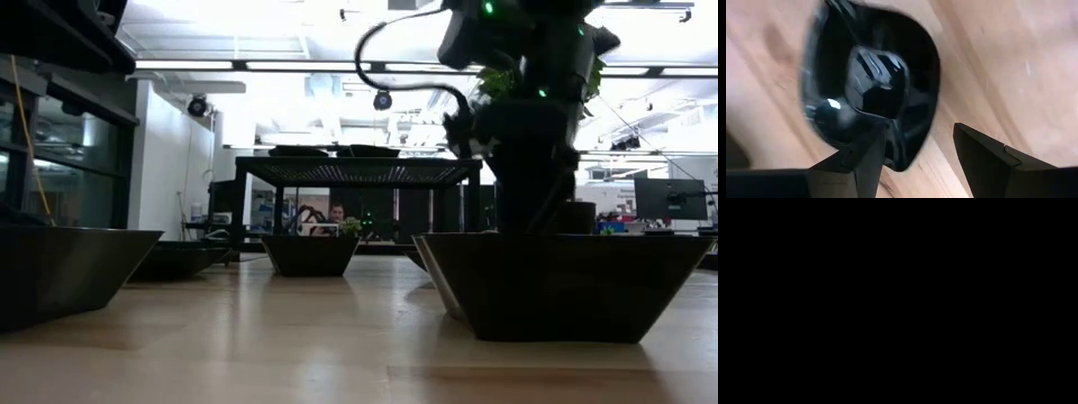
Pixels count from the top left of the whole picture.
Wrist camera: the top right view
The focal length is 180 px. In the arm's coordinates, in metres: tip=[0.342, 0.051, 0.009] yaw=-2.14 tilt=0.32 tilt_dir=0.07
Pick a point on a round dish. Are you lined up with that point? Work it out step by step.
Round dish: at (872, 89)
Spot straight below the gripper: (923, 126)
Gap right in the image ~ -0.035 m
Gap up in the image ~ 0.024 m
Image right, in the arm's axes = (cos(yaw), sin(yaw)) = (cos(-2.14), sin(-2.14)) = (-0.539, -0.842)
Image up, in the arm's axes = (-sin(yaw), cos(yaw)) = (0.842, -0.539)
Move = gap right * image right + gap up * image up = -0.035 * (-0.539, -0.842) + 0.024 * (0.842, -0.539) = (0.039, 0.017) m
Goal = tip + move = (0.342, 0.051) + (0.039, 0.017) = (0.381, 0.068) m
Length of the move = sqrt(0.039**2 + 0.017**2) = 0.043 m
Lined up (within 0.02 m)? 0.043 >= 0.02, so no
